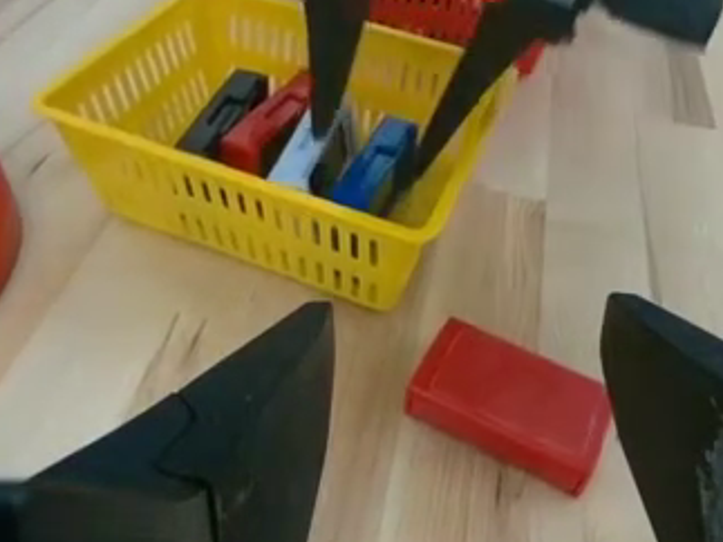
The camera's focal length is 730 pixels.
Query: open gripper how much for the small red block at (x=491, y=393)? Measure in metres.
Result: 0.036 metres.
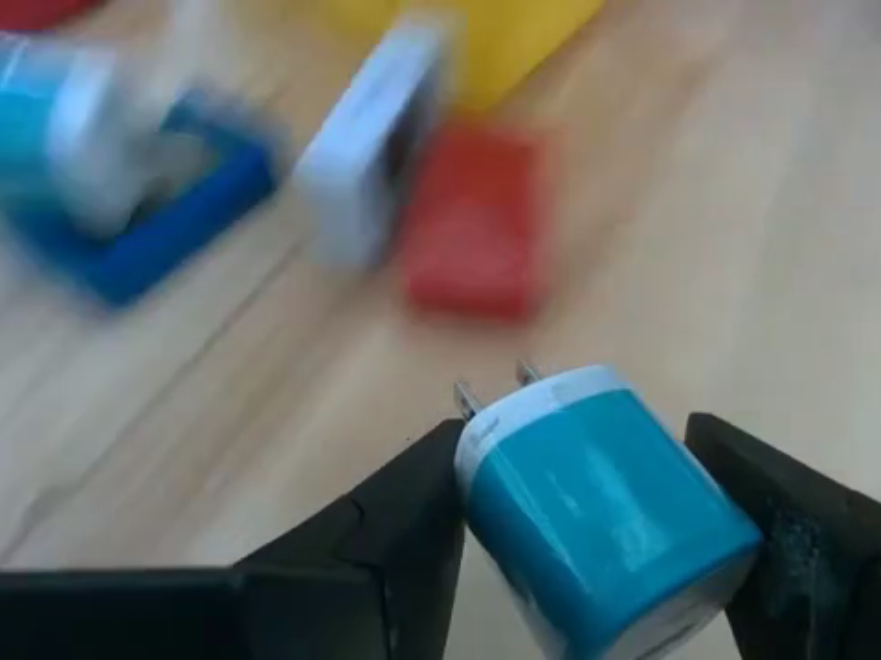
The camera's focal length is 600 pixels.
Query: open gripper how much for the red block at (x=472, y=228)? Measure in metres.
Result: 0.035 metres.
